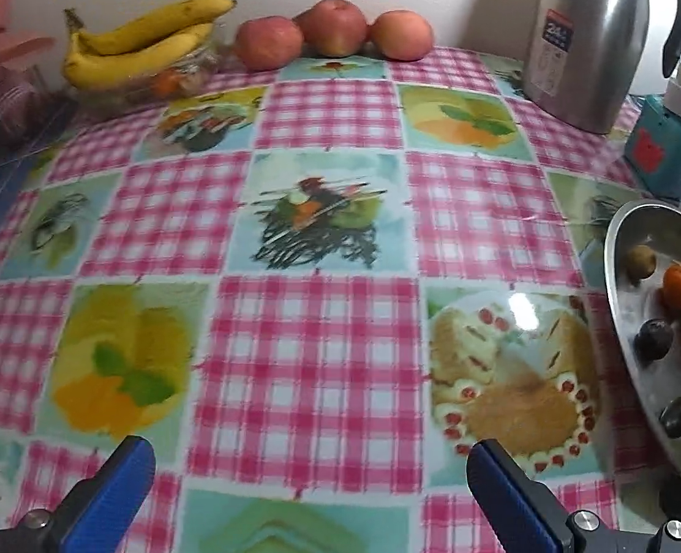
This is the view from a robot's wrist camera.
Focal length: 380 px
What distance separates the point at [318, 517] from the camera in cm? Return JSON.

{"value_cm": 14.9}

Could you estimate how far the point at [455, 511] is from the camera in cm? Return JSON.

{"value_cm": 14.9}

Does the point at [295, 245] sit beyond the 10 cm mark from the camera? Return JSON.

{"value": true}

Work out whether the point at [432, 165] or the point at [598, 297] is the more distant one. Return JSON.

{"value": "point at [432, 165]"}

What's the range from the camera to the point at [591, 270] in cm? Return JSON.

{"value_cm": 22.5}

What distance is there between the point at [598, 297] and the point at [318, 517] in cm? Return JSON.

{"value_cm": 22.2}

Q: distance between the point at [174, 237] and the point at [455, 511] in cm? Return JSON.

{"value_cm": 24.4}

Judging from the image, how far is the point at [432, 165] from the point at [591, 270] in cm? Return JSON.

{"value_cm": 14.1}

